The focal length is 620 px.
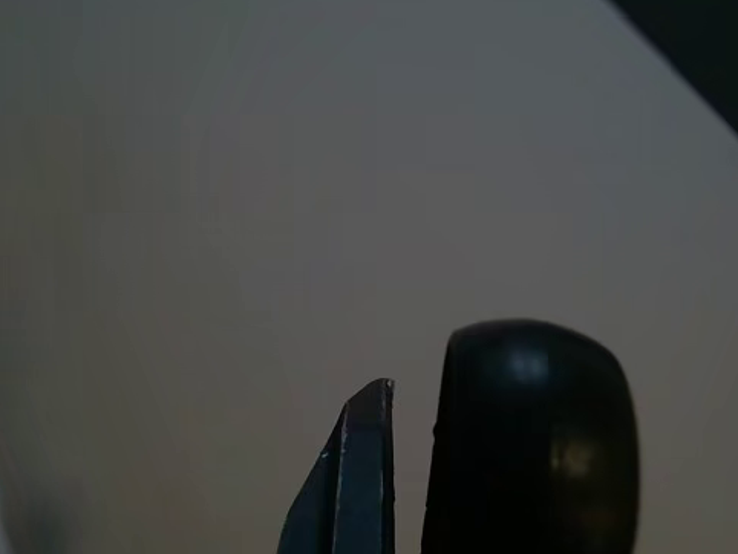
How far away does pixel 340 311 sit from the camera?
459 millimetres

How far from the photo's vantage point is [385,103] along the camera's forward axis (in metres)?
0.465

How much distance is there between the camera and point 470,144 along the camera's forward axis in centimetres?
42.8

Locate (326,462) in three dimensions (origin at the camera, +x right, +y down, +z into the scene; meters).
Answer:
(-0.006, 0.025, 0.083)

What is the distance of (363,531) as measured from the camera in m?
0.072

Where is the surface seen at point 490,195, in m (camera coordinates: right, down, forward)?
(0.082, -0.055, 0.416)

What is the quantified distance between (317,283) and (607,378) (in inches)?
16.48

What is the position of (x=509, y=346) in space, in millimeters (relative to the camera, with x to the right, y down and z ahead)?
(14, 7, 61)

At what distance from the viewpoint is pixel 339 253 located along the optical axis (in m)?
0.467

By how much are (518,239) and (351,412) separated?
33.0 centimetres

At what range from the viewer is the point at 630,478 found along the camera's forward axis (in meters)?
0.062

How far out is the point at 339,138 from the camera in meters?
0.481

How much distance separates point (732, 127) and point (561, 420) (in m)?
0.369

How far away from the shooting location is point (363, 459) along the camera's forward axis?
82mm

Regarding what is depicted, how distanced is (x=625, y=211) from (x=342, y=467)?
34.1cm

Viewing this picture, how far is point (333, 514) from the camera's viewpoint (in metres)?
0.075
